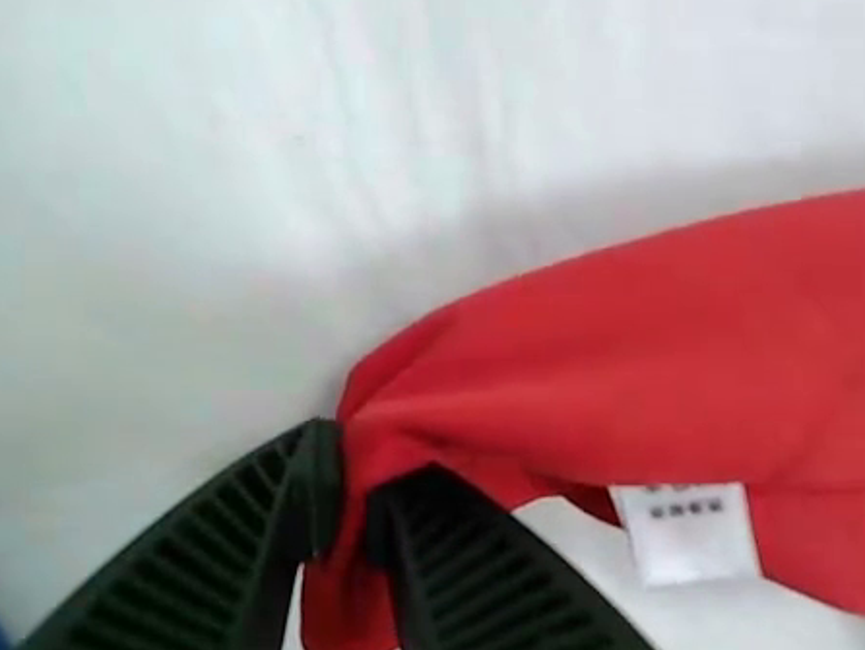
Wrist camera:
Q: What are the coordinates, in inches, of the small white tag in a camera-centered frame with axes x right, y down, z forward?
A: (1.7, 1.2, 5.2)
